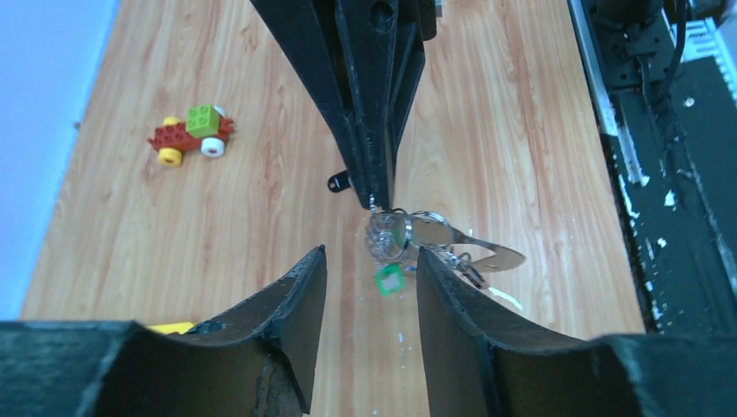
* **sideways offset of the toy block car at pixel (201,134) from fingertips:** 8.5 in left.
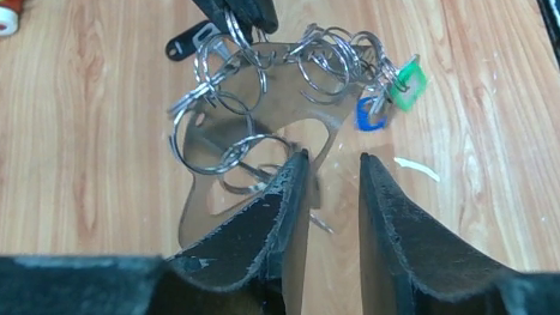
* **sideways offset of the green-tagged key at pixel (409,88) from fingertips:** 2.0 in right.
